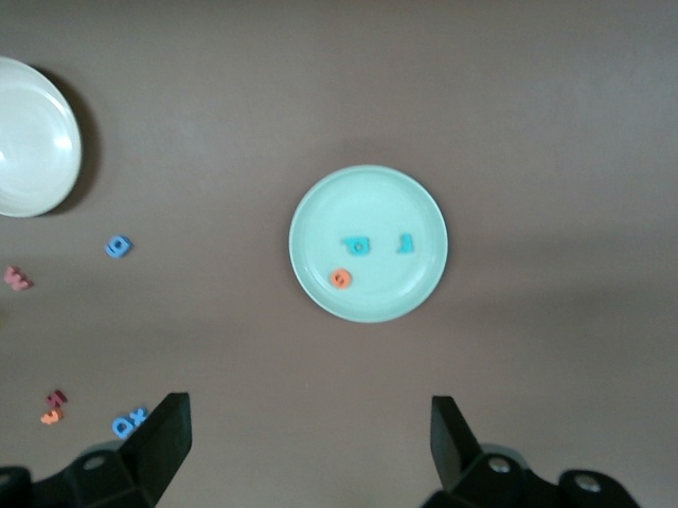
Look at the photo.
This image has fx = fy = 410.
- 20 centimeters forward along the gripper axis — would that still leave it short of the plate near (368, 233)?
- Yep
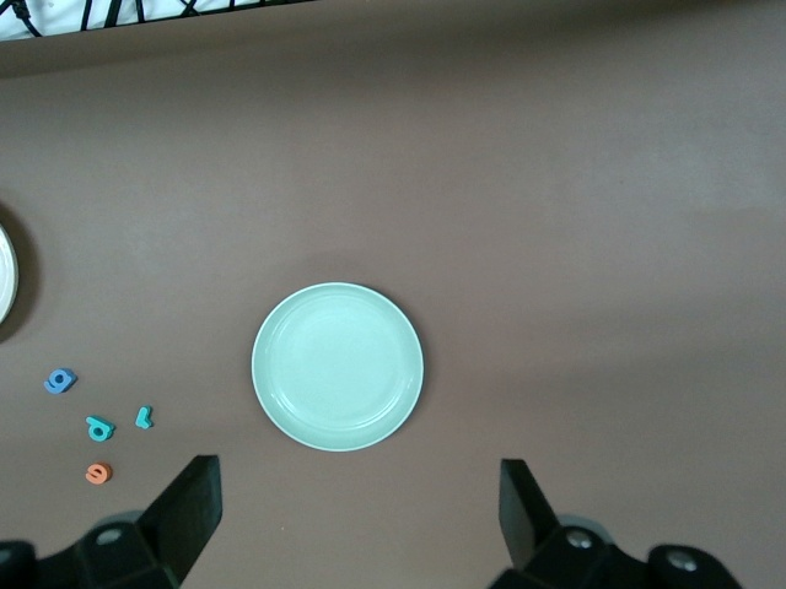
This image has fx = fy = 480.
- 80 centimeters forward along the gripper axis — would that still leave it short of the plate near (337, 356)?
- Nope
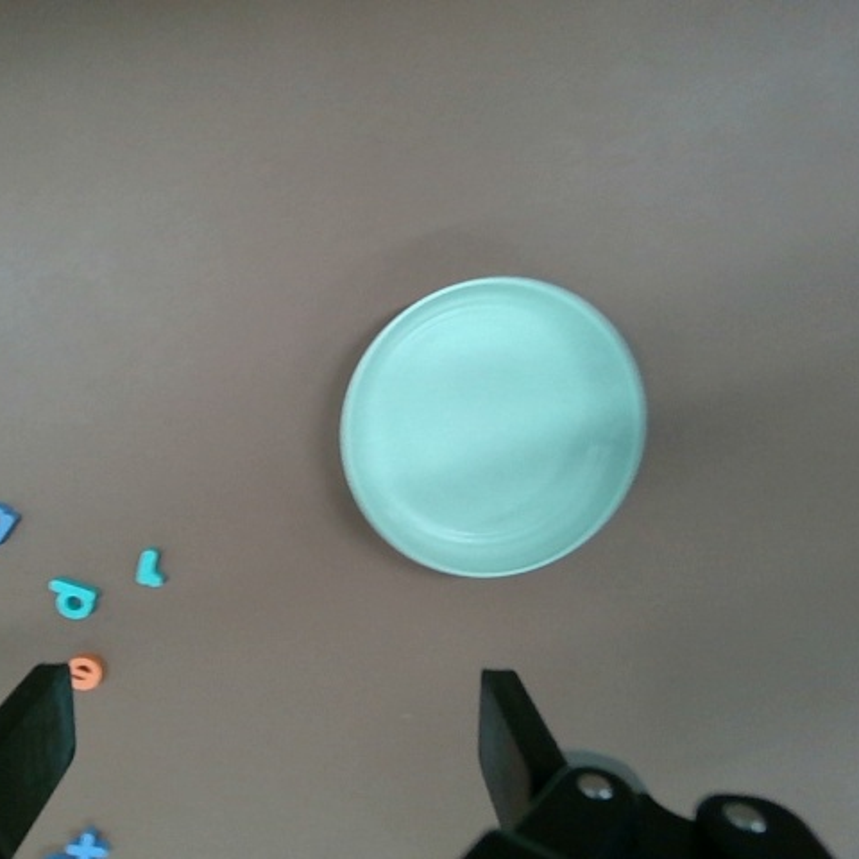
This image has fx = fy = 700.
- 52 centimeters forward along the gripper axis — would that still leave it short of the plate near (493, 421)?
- Nope
